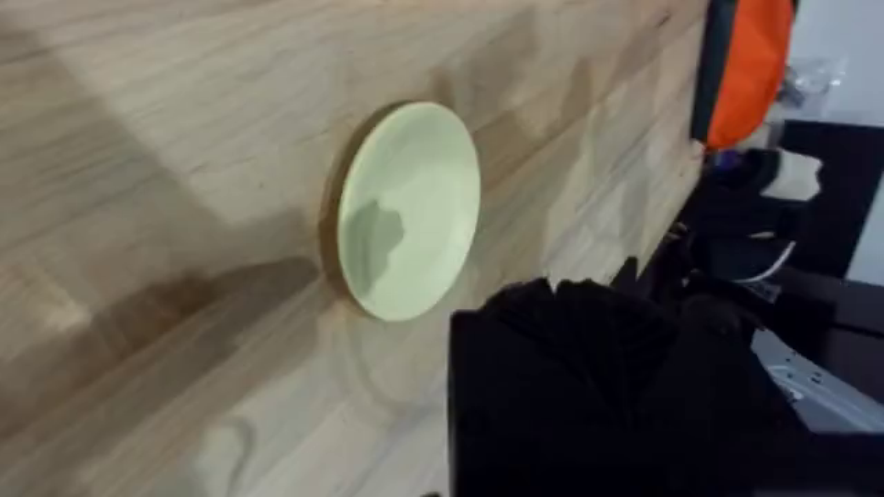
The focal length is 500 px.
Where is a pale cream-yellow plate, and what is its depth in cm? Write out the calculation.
Location: (412, 185)
Opposite edges: (388, 319), (429, 103)
Span in the image = sqrt((429 - 388)^2 + (319 - 103)^2) = 220 px
Actual span ≈ 11.5 cm
Depth = focal length * actual span / span in the image = 500 * 11.5 / 220 = 26.1 cm
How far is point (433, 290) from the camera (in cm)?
29.7
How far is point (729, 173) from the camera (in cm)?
154.4
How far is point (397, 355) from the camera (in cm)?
29.2
